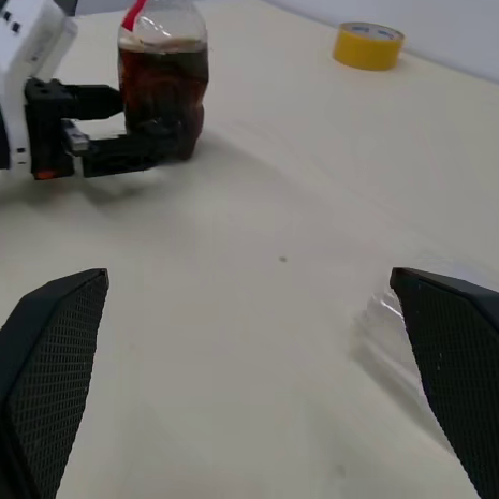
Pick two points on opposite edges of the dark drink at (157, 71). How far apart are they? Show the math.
Physical size ≈ 6.8 cm
Edge pixels: (118, 71), (208, 71)
Size in the image = 208 - 118 = 90 px
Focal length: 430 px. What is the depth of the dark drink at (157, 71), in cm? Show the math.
Depth = focal length · physical size / size in the image = 430 · 6.8 / 90 = 32.5 cm
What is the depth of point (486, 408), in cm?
7.0
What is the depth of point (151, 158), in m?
0.312
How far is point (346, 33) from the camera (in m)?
0.562
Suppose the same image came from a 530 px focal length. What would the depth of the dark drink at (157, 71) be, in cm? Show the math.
Depth = focal length · physical size / size in the image = 530 · 6.8 / 90 = 40.0 cm
